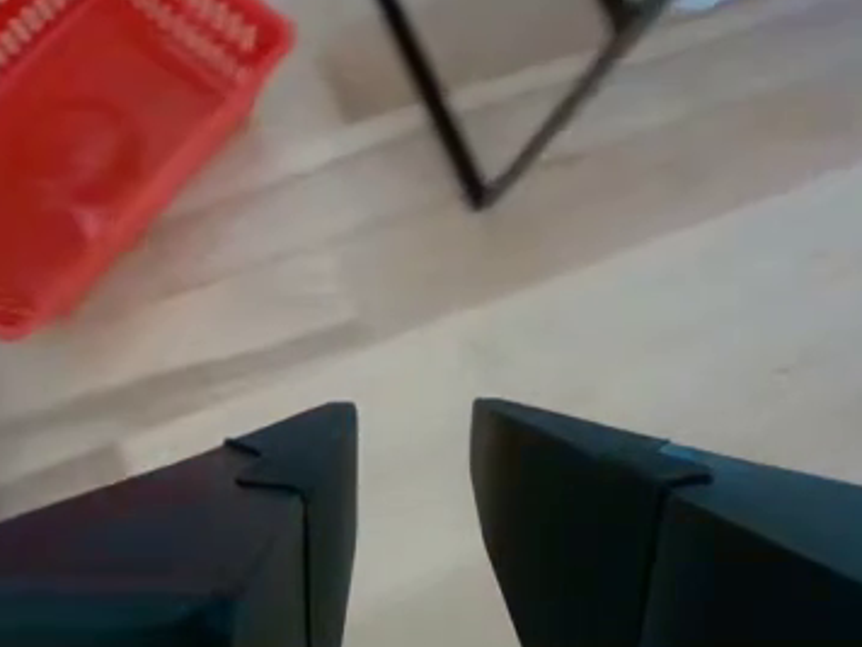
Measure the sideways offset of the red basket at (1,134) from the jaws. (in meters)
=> Left by 0.147 meters.
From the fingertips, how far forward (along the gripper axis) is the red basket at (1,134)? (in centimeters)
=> Approx. 22.7 centimeters.
